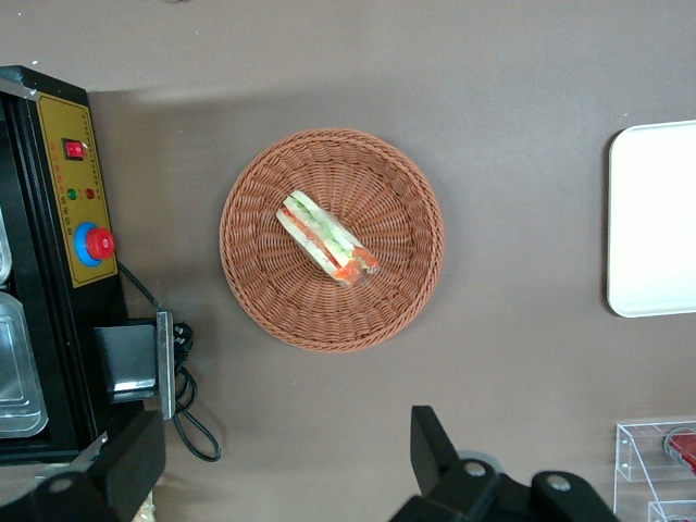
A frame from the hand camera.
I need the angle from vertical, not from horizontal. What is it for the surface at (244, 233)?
35 deg
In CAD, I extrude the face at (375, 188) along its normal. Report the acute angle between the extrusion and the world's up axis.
1 deg
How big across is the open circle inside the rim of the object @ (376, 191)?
27.6 cm
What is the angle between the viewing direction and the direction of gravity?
10 deg
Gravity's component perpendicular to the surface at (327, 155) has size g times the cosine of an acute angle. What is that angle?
59 deg
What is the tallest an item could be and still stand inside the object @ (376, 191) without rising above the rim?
4.5 cm
